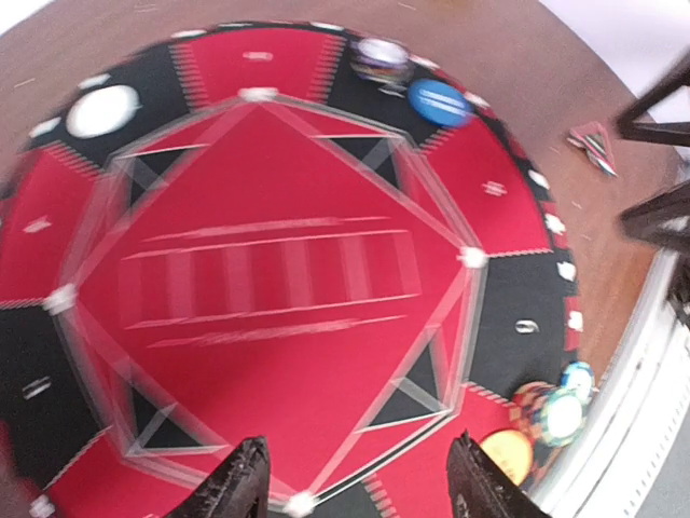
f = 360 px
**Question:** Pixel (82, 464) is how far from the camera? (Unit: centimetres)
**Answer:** roughly 16.6 centimetres

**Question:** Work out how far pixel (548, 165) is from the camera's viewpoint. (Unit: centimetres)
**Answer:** roughly 29.5 centimetres

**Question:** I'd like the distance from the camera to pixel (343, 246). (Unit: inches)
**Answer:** roughly 9.2 inches

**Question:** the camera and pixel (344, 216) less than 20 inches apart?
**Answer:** yes

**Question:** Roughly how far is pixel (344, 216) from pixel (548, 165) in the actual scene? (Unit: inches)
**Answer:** roughly 8.0 inches

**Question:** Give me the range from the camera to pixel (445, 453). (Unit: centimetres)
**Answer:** roughly 21.4 centimetres

